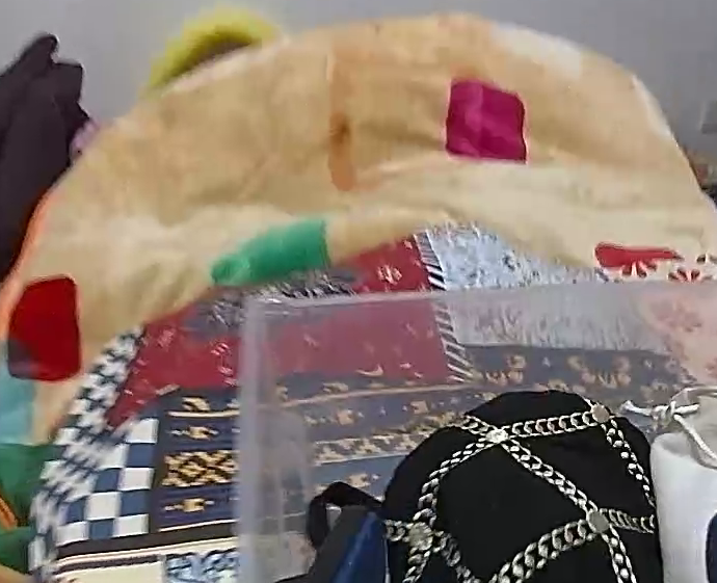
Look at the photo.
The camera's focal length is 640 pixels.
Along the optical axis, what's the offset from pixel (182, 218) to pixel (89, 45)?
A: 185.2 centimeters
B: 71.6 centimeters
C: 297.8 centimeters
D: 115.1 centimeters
B: 71.6 centimeters
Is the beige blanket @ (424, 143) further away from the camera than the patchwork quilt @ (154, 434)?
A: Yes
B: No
A: Yes
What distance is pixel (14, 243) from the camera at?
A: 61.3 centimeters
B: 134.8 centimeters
A: 61.3 centimeters
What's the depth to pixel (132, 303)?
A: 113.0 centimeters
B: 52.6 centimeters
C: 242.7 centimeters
B: 52.6 centimeters
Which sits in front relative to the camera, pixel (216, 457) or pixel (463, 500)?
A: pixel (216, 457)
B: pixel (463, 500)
B: pixel (463, 500)
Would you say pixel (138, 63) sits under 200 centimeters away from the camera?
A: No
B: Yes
B: Yes
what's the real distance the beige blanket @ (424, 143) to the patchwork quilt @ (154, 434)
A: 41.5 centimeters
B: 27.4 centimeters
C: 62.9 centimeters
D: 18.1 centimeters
A: 41.5 centimeters
